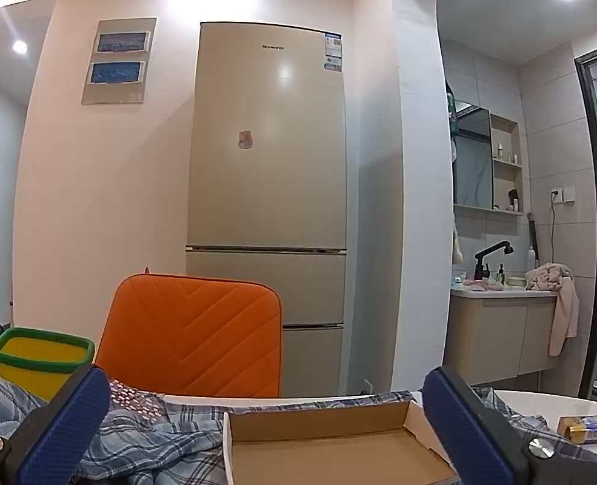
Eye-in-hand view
Point (x=354, y=364) vs point (x=271, y=182): how much deeper into the scene is the first?
0.54 metres
For this image, determine the depth of point (x=233, y=271).
1.16 metres
what is distance of point (x=447, y=109) to the camera
1.45 metres
For point (x=133, y=253) and point (x=322, y=401), which is farther from the camera?
point (x=133, y=253)
Estimate depth: point (x=373, y=136).
1.66 metres
How far is point (x=354, y=364) located from point (x=373, y=136)?
1.09 metres
